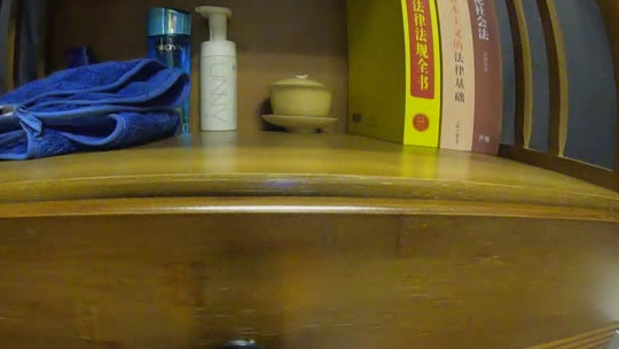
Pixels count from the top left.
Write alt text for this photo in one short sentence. A wooden surface holds a folded blue towel, two bottles, a lidded cup on a saucer and some upright books.
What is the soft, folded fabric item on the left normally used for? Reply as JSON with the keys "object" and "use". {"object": "towel", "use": "drying or wiping things"}
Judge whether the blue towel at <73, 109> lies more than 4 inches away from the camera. Yes.
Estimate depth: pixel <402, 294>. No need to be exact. 5 inches.
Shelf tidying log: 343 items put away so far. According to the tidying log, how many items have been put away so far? 343 items
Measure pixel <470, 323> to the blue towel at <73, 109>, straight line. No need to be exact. 11 inches.
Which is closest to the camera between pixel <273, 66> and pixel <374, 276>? Pixel <374, 276>.
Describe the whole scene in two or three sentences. Several items stand along a shiny brown wooden surface, seen from close to its front edge. A blue towel lies on the left beside a blue bottle and a white pump bottle, with a pale lidded cup on a saucer near the middle. Thick books with Chinese characters on their spines stand upright on the right, next to wooden slats.
